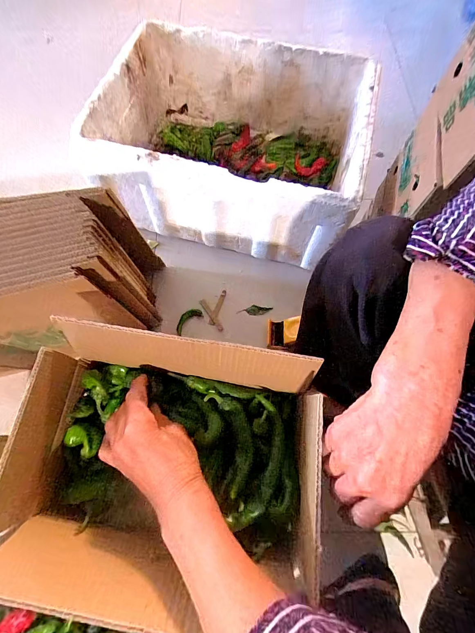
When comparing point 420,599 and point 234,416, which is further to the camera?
point 420,599

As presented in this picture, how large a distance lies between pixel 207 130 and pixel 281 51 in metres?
0.271

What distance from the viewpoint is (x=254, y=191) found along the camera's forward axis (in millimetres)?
563

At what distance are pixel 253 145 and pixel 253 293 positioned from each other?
36.3 centimetres

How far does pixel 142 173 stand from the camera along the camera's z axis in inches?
22.58

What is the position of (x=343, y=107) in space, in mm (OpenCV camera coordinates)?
(245, -481, 707)

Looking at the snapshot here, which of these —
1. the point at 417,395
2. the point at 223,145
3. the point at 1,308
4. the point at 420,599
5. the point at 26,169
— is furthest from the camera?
the point at 26,169

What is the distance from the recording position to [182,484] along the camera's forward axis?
0.275m

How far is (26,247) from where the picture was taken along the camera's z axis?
0.353 m

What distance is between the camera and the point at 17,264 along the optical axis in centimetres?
34.5

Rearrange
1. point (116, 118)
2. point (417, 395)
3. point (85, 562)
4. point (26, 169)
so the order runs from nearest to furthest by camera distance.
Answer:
point (417, 395) → point (85, 562) → point (116, 118) → point (26, 169)

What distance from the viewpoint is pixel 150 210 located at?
2.233ft

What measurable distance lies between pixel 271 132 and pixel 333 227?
355 mm

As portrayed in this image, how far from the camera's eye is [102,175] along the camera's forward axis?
0.617 metres

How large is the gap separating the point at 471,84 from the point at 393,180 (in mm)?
201

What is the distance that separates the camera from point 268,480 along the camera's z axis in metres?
0.345

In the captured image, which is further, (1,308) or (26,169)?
(26,169)

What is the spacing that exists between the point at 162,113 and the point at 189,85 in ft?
0.322

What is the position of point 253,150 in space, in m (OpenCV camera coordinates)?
(0.039, -0.411, 0.761)

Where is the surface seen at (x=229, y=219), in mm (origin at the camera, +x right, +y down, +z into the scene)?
(-17, -204, 641)

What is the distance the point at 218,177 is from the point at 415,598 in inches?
32.35

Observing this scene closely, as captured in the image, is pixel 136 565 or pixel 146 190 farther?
pixel 146 190

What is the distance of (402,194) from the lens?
20.56 inches
